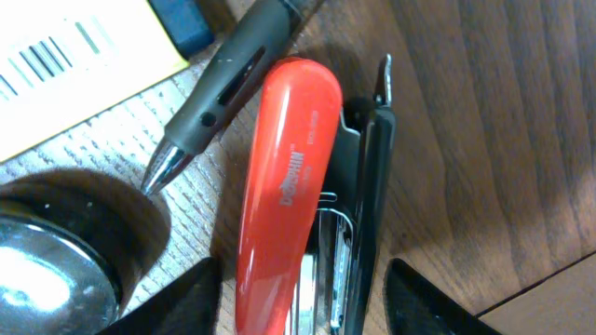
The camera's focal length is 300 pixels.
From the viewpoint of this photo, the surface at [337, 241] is 7.9 centimeters away.
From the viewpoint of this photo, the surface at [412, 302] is 7.3 centimeters away.
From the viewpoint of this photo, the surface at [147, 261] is 9.3 centimeters away.
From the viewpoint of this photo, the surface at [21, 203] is 6.9 centimeters away.
